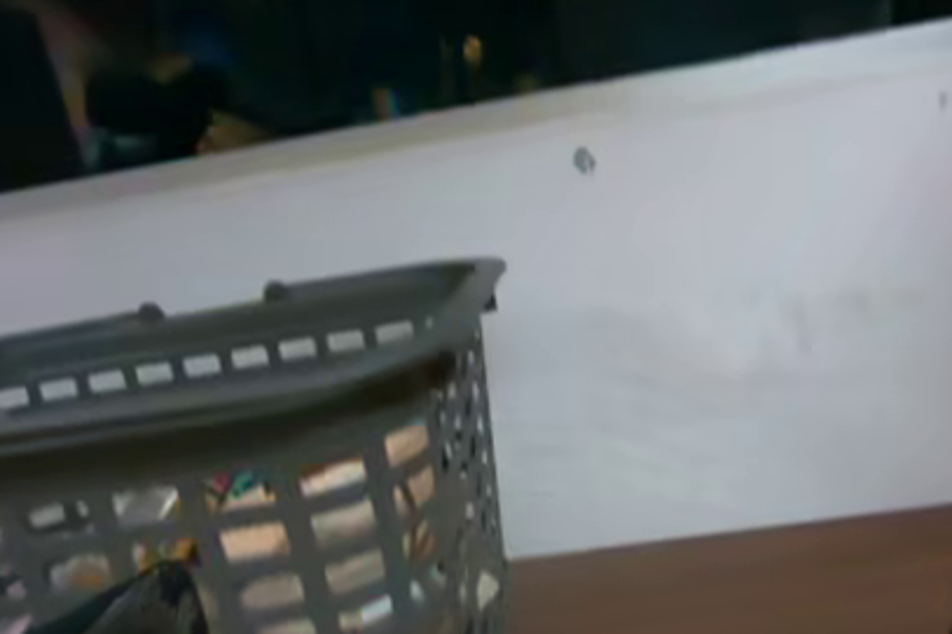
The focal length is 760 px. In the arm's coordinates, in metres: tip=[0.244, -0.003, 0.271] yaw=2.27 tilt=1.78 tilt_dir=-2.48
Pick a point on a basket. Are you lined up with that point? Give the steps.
Basket: at (190, 508)
Spot straight below the gripper: below the image
Gap right in the image: about -0.160 m
Gap up in the image: about 0.178 m
Image right, in the arm's axes = (cos(yaw), sin(yaw)) = (cos(2.27), sin(2.27)) = (-0.644, 0.765)
Image up, in the arm's axes = (-sin(yaw), cos(yaw)) = (-0.765, -0.644)
Move = gap right * image right + gap up * image up = -0.160 * (-0.644, 0.765) + 0.178 * (-0.765, -0.644) = (-0.033, -0.237) m
Target = tip + move = (0.244, -0.003) + (-0.033, -0.237) = (0.211, -0.240) m
Length of the move = sqrt((-0.033)^2 + (-0.237)^2) = 0.239 m
Lined up (within 0.02 m)? 0.239 >= 0.02, so no
